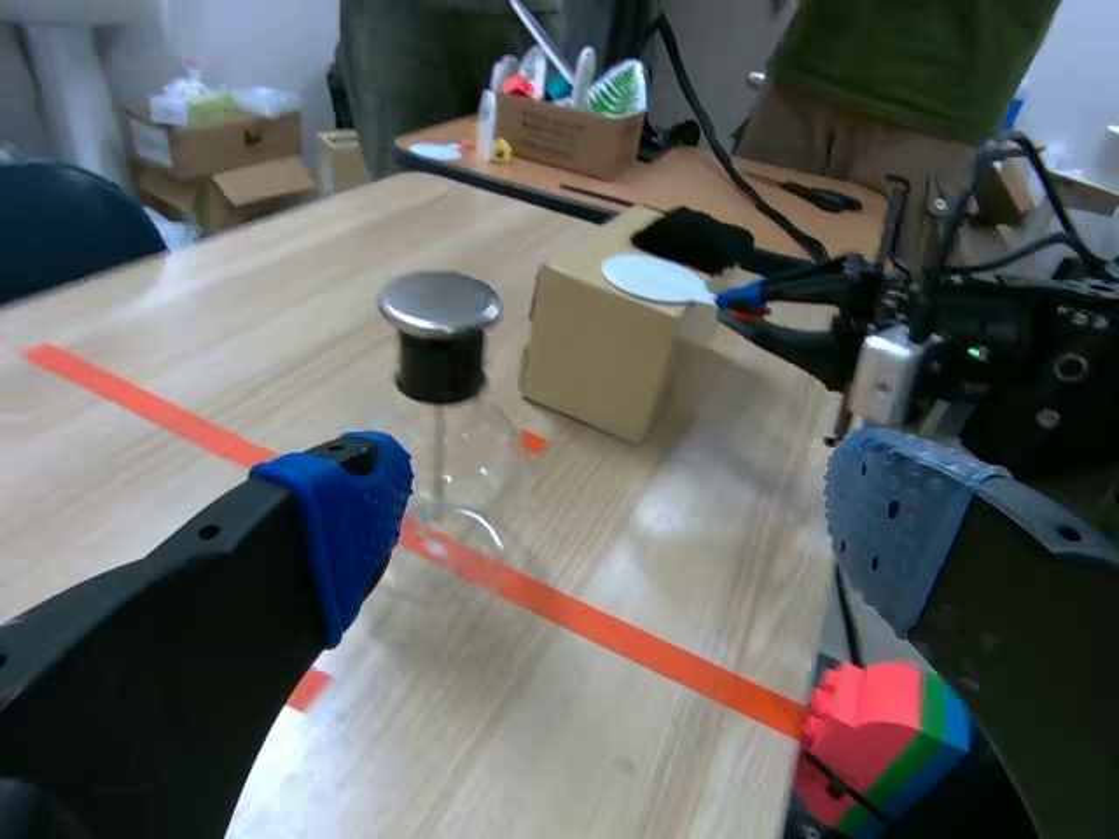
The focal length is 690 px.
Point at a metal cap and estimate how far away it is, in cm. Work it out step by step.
Location: (429, 305)
Endpoints: (380, 305), (500, 305)
Span in the image = 500 - 380 = 120 px
Real span ~ 4.8 cm
Distance = focal length * real span / span in the image = 690 * 4.8 / 120 = 27.6 cm
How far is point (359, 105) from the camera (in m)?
1.290
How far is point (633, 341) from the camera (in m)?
0.442
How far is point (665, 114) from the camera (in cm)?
128.4
